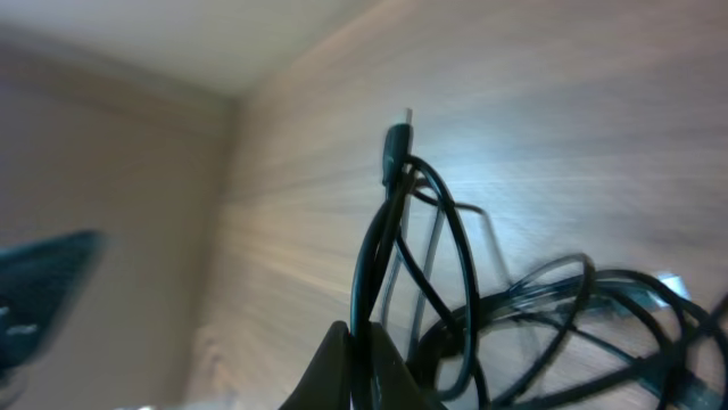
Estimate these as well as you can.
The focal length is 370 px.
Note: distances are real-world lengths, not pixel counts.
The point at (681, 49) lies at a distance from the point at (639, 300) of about 14 cm.
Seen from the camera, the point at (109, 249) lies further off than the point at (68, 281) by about 56 cm.
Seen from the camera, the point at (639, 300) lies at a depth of 20 cm.
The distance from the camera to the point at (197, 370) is 85 cm.
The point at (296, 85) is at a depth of 63 cm.
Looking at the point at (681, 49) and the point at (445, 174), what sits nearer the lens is the point at (681, 49).
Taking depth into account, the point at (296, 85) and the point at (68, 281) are 46 cm apart.
